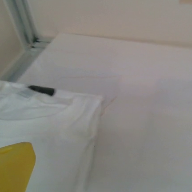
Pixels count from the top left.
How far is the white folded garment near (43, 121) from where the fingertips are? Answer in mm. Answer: 178 mm
